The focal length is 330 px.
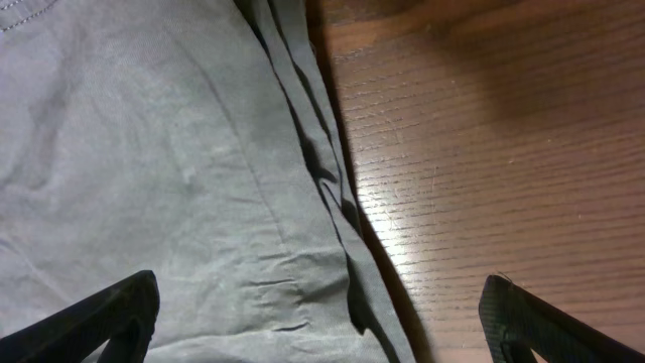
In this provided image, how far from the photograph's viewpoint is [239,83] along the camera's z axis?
0.151m

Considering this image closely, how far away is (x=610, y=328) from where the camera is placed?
15.9 cm

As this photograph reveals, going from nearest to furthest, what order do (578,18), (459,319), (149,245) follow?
(578,18) < (459,319) < (149,245)

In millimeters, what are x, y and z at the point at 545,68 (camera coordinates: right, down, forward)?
(88, -44, 126)

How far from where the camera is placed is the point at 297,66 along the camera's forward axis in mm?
143

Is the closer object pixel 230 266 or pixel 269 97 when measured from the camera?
pixel 269 97

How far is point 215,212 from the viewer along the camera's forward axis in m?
0.180

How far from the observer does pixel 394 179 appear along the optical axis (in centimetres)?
15.4

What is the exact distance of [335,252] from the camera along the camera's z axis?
173 millimetres

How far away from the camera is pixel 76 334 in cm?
6.4

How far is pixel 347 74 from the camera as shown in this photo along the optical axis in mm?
141

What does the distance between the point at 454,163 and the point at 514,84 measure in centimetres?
3.9

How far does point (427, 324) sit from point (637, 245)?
0.334 feet

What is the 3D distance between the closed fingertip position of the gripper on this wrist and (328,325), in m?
0.108

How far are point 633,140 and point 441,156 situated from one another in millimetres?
72

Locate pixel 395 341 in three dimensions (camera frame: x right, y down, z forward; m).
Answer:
(0.043, 0.092, 0.185)

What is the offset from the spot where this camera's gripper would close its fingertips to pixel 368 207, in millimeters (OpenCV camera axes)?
(24, -22, 66)

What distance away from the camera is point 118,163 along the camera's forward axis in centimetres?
18.1

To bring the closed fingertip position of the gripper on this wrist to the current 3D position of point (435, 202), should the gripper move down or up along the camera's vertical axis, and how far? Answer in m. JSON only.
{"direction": "up", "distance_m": 0.024}

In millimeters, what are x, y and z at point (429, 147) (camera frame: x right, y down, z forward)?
(49, -14, 145)

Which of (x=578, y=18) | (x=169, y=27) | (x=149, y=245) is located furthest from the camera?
(x=149, y=245)

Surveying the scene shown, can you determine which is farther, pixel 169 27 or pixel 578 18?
pixel 169 27

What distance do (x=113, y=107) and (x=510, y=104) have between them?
189 mm

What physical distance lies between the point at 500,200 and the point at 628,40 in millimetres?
73

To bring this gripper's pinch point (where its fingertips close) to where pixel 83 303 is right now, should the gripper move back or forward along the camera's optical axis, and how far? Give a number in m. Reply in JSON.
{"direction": "back", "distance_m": 0.024}

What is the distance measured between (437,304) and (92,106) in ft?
0.692

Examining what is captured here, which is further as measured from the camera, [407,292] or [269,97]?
[407,292]
